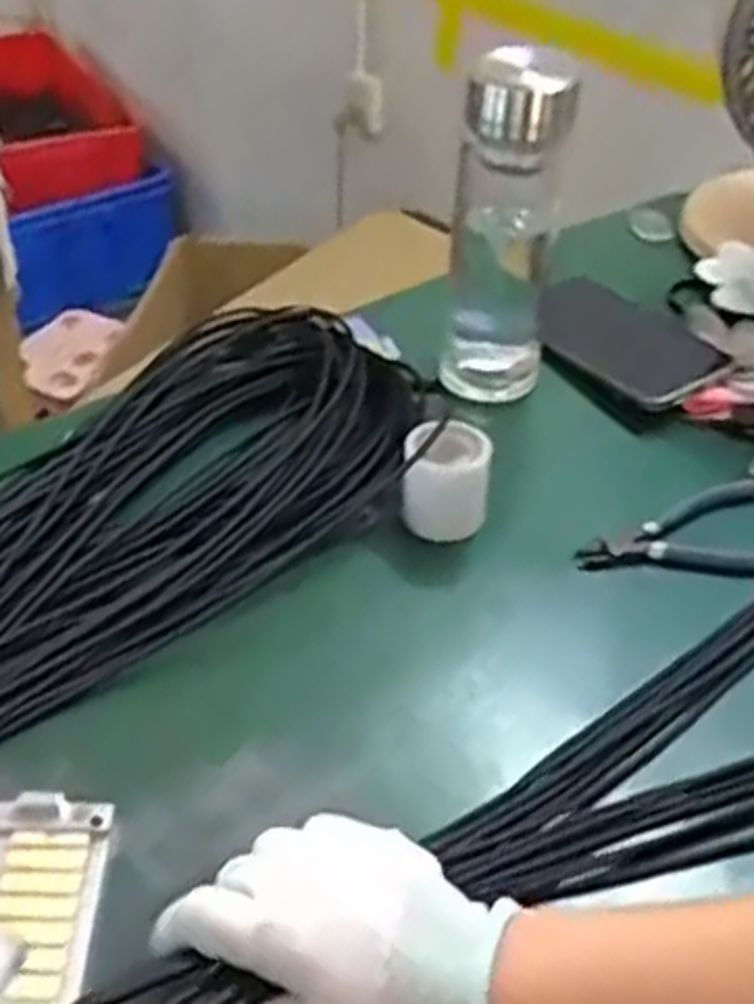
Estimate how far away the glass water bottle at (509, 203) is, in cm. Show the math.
Edge pixels: (529, 45), (477, 403)
Actual size ≈ 22.7 cm
Size in pixels = √((529 - 477)² + (403 - 45)²) = 362 px
Focal length ≈ 1210 px
Distance = focal length × actual size / size in pixels = 1210 × 22.7 / 362 = 75.9 cm
